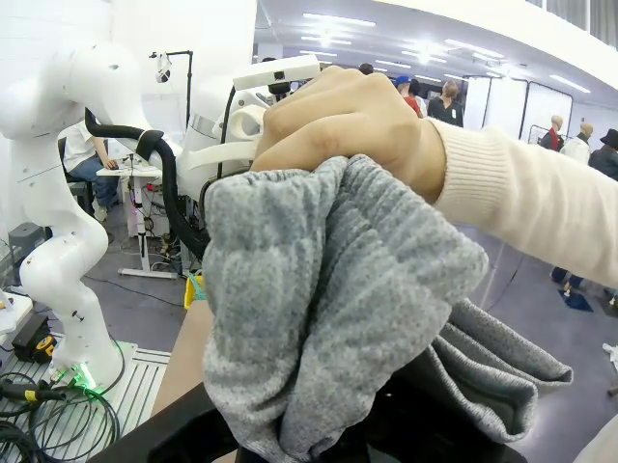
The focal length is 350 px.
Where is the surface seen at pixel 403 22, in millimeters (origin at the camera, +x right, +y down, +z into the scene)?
(1338, -3134, 4175)

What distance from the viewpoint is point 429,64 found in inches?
233.86

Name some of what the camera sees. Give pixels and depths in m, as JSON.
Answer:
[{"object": "grey floor", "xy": [126, 304], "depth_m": 2.133}]

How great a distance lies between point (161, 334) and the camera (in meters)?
1.934

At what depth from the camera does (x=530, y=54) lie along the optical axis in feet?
12.398

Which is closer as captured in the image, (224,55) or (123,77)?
(123,77)

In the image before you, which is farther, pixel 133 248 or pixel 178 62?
pixel 133 248

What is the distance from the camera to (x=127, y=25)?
318.5cm

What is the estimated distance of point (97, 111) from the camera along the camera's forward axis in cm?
49.2

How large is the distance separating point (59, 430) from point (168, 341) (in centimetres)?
135.5

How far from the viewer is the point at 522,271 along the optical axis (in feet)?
10.048

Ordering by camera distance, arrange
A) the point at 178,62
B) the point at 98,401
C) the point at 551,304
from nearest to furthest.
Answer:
the point at 98,401 → the point at 178,62 → the point at 551,304

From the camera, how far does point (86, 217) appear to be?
0.672 m

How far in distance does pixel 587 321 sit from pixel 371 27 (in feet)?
16.368

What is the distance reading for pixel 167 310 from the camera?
215.6cm

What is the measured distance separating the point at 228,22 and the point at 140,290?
307.0cm

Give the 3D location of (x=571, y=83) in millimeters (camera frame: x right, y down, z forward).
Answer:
(4390, -2679, 4243)

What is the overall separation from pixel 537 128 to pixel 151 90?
489.4cm
